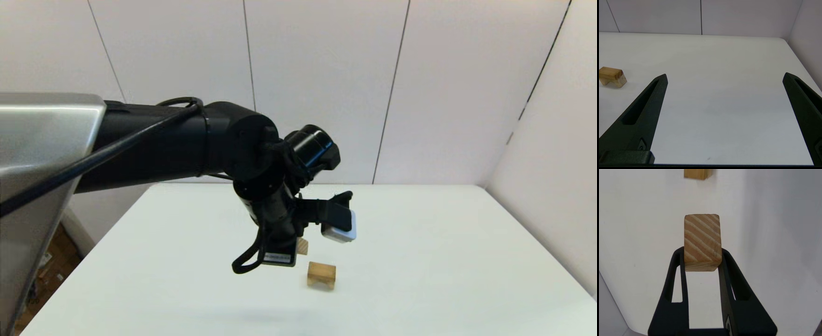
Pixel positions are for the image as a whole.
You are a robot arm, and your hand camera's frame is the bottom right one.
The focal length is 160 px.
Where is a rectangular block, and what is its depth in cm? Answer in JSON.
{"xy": [702, 240], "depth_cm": 10.9}
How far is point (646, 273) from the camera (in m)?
0.442
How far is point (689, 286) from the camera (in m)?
0.409
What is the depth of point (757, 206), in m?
0.250
